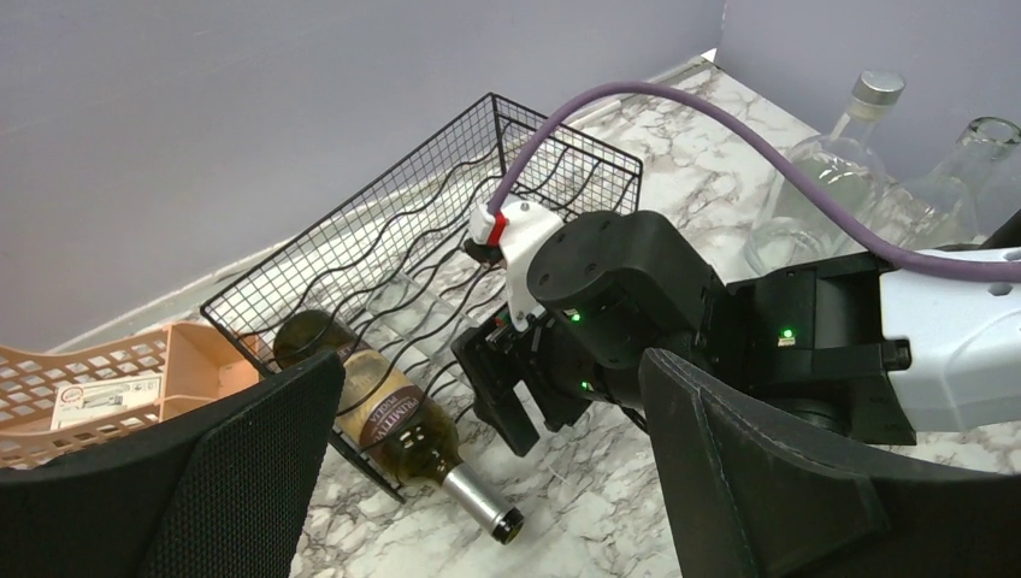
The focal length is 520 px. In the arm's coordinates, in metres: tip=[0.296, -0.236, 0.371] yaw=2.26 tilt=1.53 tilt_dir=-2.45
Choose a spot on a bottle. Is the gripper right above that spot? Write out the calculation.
Bottle: pixel (406, 432)
Spot straight below the gripper: below the picture
Offset right in the picture ≈ -0.097 m
Offset up in the picture ≈ 0.099 m
Picture right, in the arm's axes = (cos(yaw), sin(yaw)) = (cos(2.26), sin(2.26)) = (-0.636, 0.772)
Picture up, in the arm's axes = (-sin(yaw), cos(yaw)) = (-0.772, -0.636)
Move = offset right · picture right + offset up · picture up = -0.097 · (-0.636, 0.772) + 0.099 · (-0.772, -0.636) = (-0.015, -0.138) m
Goal = tip + move = (0.296, -0.236) + (-0.015, -0.138) = (0.281, -0.374) m
Distance to move = √((-0.015)² + (-0.138)²) = 0.139 m
Lined up (within 0.02 m)? 0.139 ≥ 0.02, so no
